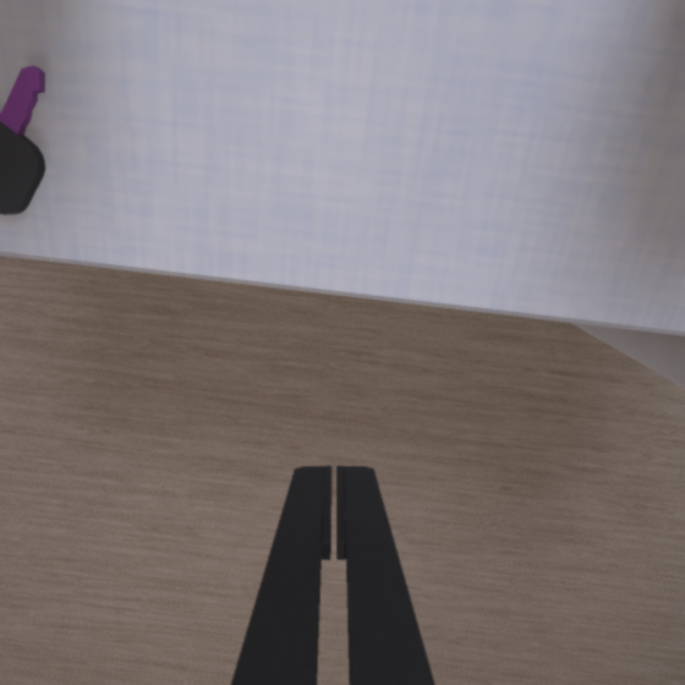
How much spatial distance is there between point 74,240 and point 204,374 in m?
0.892

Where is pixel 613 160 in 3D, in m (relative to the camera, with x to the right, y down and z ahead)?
(0.084, -0.056, 0.129)

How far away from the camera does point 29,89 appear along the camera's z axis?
4.95 inches

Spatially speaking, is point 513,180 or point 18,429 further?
point 18,429

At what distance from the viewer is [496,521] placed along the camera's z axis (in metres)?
1.102

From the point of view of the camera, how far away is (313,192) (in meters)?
0.135

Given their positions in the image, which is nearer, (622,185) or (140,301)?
(622,185)

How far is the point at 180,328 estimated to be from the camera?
0.959 metres

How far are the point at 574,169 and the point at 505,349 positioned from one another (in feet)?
2.862

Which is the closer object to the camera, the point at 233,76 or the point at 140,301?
the point at 233,76

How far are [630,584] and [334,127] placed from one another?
1.496 m

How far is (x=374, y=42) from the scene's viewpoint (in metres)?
0.121

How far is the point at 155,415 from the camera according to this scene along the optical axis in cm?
103.6

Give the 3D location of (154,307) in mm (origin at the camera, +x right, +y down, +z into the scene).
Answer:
(-428, -79, 945)

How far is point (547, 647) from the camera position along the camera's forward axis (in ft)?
4.080

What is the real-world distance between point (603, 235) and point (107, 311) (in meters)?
1.029

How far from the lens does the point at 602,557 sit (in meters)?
1.127

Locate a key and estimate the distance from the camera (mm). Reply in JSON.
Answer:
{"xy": [17, 147], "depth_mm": 131}
